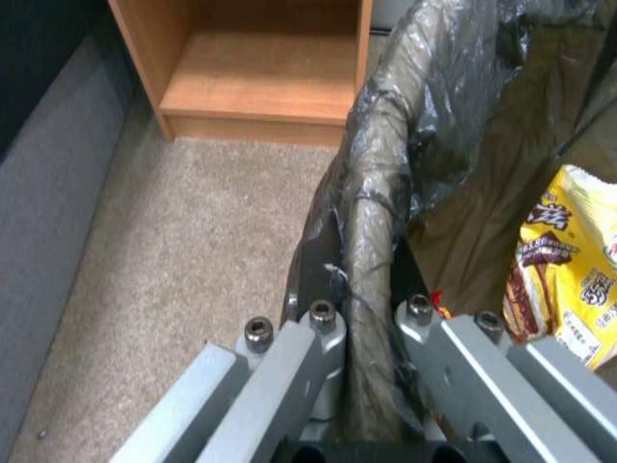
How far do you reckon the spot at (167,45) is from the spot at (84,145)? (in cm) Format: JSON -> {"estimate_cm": 21.5}
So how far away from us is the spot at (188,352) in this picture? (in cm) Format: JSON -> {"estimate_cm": 48.3}
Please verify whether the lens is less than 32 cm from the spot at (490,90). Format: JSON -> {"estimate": true}
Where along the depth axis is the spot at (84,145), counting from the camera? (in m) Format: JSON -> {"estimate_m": 0.557}
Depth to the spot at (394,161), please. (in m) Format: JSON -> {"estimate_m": 0.114}
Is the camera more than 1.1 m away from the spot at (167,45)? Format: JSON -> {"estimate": false}
